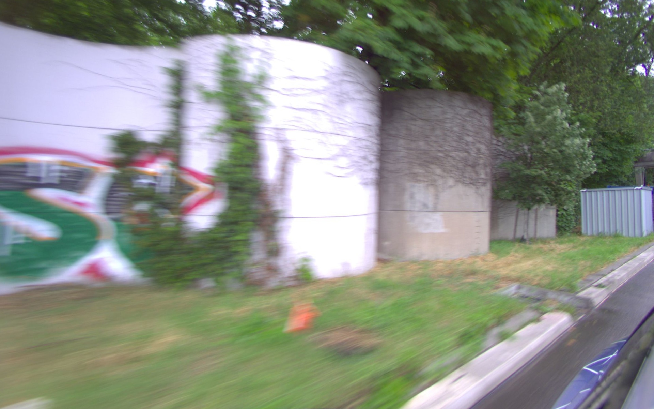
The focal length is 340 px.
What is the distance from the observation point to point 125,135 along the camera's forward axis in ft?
20.4

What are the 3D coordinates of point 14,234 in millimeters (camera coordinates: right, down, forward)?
(-5192, 546, 5699)

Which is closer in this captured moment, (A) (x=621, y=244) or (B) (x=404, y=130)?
(B) (x=404, y=130)

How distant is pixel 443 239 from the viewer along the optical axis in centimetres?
873

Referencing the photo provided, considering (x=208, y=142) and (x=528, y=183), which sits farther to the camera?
(x=528, y=183)

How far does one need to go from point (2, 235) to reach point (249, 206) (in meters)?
4.14

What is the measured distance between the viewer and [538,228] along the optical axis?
14.1 metres

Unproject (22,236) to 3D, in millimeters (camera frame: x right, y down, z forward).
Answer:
(-5094, 591, 5746)

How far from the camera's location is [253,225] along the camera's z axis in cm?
591

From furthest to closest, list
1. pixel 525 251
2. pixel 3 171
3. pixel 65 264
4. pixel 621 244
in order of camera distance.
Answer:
pixel 621 244 > pixel 525 251 > pixel 65 264 > pixel 3 171

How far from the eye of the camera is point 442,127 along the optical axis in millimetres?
8643

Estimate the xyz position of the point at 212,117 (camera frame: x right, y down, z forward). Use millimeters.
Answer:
(-1931, -1400, 5915)

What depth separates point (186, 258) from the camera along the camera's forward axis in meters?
5.89

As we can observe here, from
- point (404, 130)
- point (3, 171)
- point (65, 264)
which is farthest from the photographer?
point (404, 130)

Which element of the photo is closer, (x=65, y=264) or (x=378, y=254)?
(x=65, y=264)

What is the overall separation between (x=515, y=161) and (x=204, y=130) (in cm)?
1088

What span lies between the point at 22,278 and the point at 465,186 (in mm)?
9528

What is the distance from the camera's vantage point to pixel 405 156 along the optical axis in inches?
342

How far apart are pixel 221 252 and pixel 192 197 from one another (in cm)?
117

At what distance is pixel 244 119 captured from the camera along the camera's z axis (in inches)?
224

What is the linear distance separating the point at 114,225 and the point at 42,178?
1350mm

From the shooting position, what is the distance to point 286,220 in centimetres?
604

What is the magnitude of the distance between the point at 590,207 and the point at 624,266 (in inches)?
366
